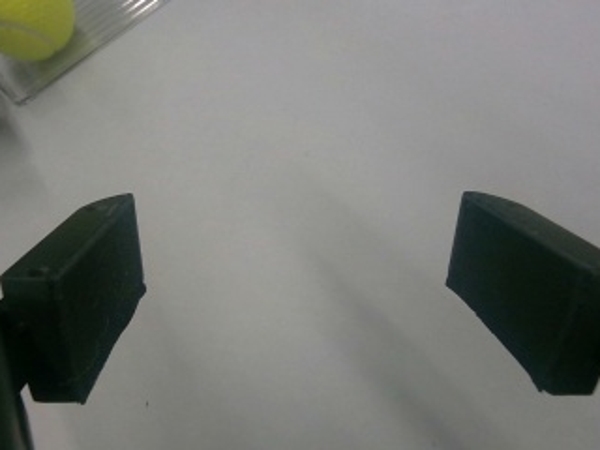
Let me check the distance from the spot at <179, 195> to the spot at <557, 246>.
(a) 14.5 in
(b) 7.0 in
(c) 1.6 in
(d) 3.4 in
(b)
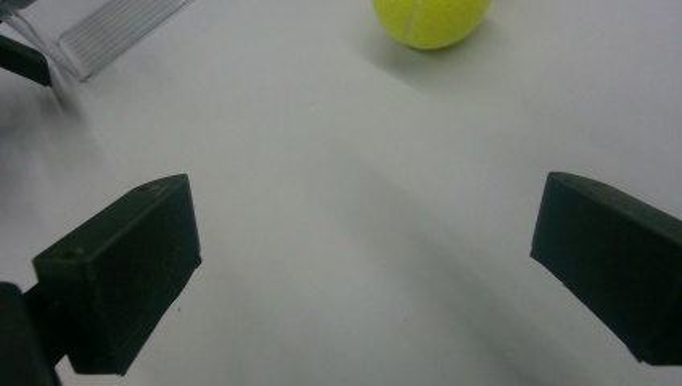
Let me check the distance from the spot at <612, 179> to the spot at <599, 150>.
0.6 in
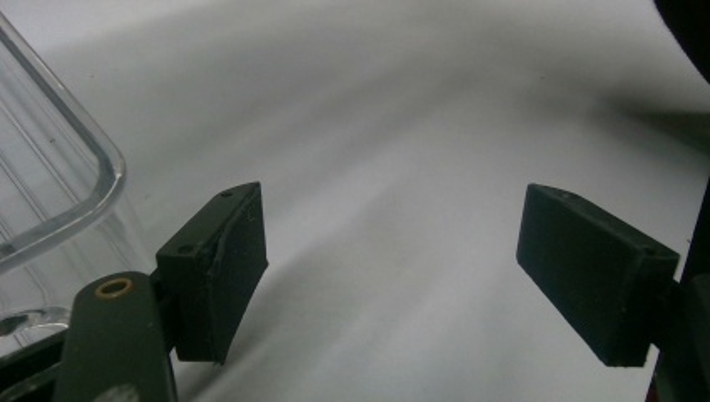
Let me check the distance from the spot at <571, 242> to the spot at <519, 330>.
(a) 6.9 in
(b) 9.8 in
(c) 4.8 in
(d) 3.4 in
(c)
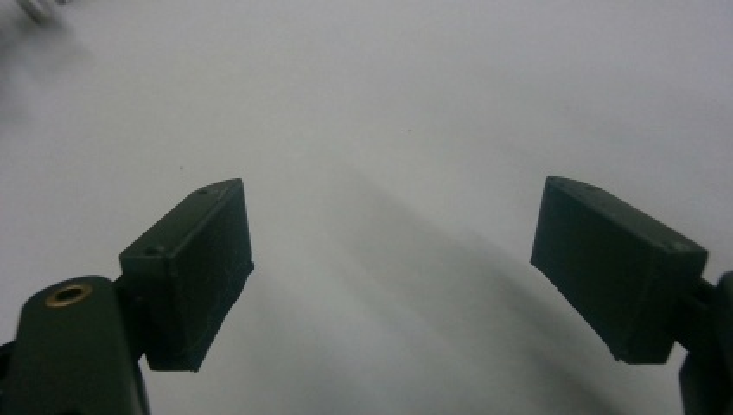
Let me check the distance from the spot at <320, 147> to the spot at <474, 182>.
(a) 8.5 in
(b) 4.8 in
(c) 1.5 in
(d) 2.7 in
(d)
